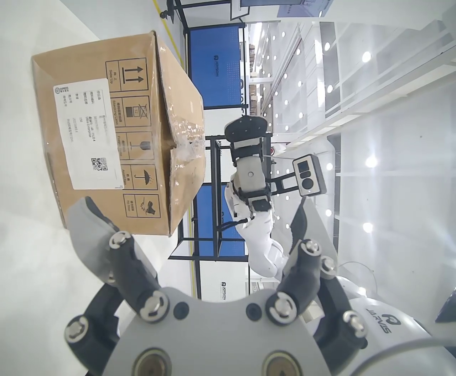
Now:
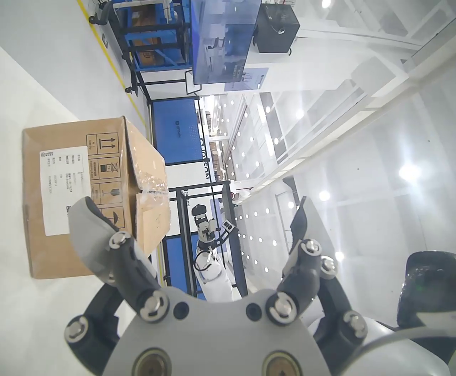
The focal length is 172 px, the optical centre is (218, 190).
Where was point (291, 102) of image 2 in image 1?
[360, 39]
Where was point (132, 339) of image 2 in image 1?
on the gripper
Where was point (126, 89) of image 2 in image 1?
[161, 14]
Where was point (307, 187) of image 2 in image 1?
[353, 150]
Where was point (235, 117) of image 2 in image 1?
[284, 54]
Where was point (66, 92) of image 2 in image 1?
[96, 18]
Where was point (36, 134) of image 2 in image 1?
[46, 62]
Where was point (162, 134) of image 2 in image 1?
[198, 72]
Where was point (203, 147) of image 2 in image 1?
[242, 90]
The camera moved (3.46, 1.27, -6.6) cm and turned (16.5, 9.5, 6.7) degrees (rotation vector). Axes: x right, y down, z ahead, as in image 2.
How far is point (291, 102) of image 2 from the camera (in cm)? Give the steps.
In image 1: (360, 39)
Lens distortion: too large to triangulate
Depth by eye ≈ 451.7 cm
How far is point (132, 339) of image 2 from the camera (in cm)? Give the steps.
In image 1: it moves with the camera, so can't triangulate
Depth by eye ≈ 4.8 cm
